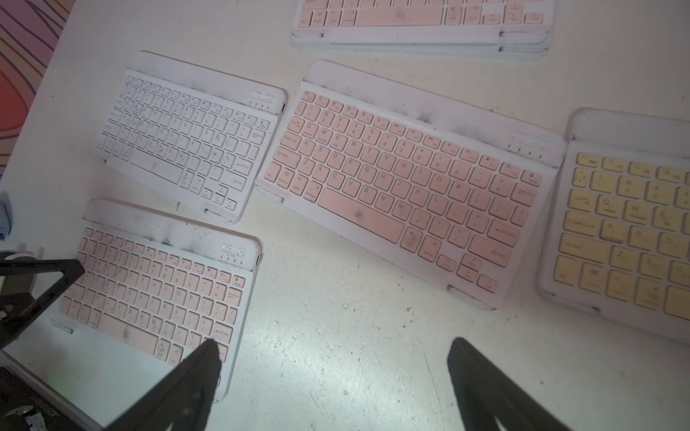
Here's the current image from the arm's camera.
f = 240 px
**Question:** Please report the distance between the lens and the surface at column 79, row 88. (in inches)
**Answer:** 13.8 inches

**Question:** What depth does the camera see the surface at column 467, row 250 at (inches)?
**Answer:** 8.2 inches

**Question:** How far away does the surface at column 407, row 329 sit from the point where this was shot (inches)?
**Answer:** 8.2 inches

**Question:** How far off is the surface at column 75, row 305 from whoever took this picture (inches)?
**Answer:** 11.2 inches

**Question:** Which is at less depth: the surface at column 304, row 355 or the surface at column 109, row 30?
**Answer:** the surface at column 304, row 355

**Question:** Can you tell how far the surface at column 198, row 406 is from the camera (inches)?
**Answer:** 3.1 inches

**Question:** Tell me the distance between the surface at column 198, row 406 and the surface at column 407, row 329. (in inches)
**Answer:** 6.8 inches

